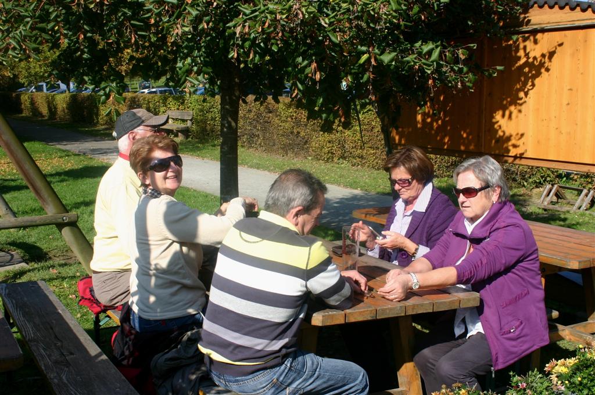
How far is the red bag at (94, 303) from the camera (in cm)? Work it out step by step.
Edges: (82, 277), (119, 310)
Actual span: about 32.5 cm
Span in the image = sqrt((119 - 82)^2 + (310 - 277)^2) = 50 px
Focal length: about 630 px
Distance = focal length * actual span / span in the image = 630 * 32.5 / 50 = 409.5 cm
